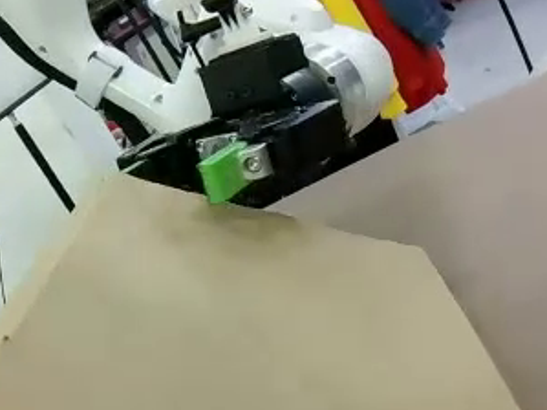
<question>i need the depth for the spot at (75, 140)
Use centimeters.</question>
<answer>around 183.6 cm</answer>
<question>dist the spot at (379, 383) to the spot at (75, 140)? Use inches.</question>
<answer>around 68.9 in</answer>
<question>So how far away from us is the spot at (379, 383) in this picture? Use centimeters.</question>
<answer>around 21.0 cm</answer>
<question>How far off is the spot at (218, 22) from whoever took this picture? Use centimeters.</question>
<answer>around 45.0 cm</answer>
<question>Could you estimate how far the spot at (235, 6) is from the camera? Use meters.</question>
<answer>around 0.435 m</answer>
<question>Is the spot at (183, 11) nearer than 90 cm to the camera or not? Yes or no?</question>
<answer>yes</answer>
